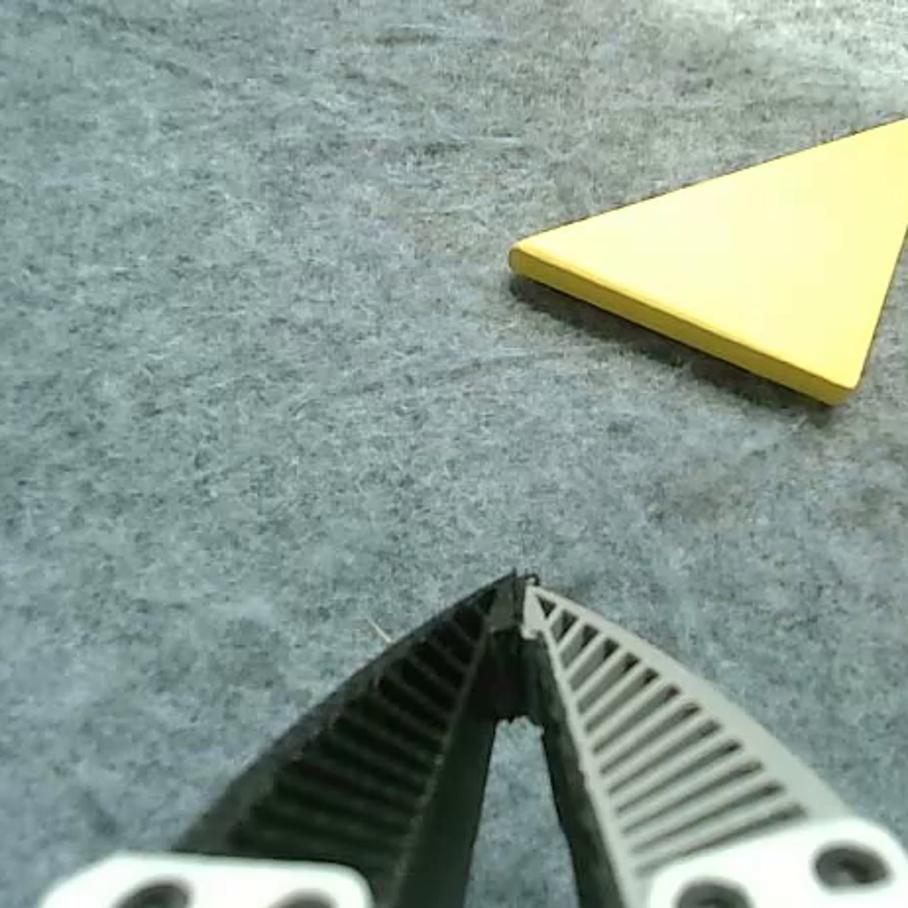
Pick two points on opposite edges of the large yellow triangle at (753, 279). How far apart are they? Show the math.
Real size ≈ 4.2 cm
Endpoints: (721, 177), (787, 385)
Apparent size = √((787 − 721)² + (385 − 177)²) = 218 px
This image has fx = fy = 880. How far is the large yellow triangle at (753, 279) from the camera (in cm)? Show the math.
Depth = focal length × real size / apparent size = 880 × 4.2 / 218 = 17.0 cm
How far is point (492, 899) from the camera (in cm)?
14.0
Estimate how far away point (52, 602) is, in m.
0.145
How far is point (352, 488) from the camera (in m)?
0.155
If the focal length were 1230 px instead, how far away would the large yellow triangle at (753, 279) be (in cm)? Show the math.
Depth = focal length × real size / apparent size = 1230 × 4.2 / 218 = 23.7 cm
